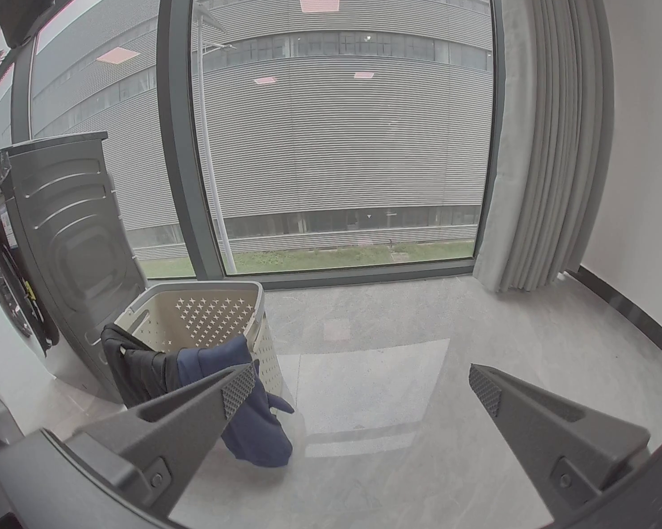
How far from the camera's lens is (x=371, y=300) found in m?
1.050

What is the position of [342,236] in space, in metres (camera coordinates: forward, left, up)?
(1.158, -0.057, 0.140)

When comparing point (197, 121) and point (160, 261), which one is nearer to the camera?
point (197, 121)

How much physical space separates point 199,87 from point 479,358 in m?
1.580

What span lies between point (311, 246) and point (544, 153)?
114.8cm

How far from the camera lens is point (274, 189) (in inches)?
40.85

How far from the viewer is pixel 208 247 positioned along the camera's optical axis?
107.9 centimetres

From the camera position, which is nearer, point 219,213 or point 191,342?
point 191,342

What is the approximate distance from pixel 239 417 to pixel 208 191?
99.1cm

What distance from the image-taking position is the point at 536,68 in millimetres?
486

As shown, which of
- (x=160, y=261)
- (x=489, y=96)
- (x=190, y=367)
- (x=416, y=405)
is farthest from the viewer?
(x=160, y=261)

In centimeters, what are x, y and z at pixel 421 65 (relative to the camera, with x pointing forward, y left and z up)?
(76.6, -37.9, 87.9)

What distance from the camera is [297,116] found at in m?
0.887

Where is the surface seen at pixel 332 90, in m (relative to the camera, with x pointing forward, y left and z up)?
(0.833, 0.009, 0.735)

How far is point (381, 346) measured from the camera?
0.814m

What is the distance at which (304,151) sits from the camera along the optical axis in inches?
37.79

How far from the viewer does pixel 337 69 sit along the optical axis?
0.787 metres

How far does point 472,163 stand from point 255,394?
4.180ft

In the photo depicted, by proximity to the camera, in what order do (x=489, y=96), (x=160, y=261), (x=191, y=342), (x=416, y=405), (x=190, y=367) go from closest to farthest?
(x=190, y=367), (x=416, y=405), (x=191, y=342), (x=489, y=96), (x=160, y=261)

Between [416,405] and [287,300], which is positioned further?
[287,300]

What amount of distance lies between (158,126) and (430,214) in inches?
54.74

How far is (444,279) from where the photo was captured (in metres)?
1.149

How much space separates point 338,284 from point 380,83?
3.177 feet
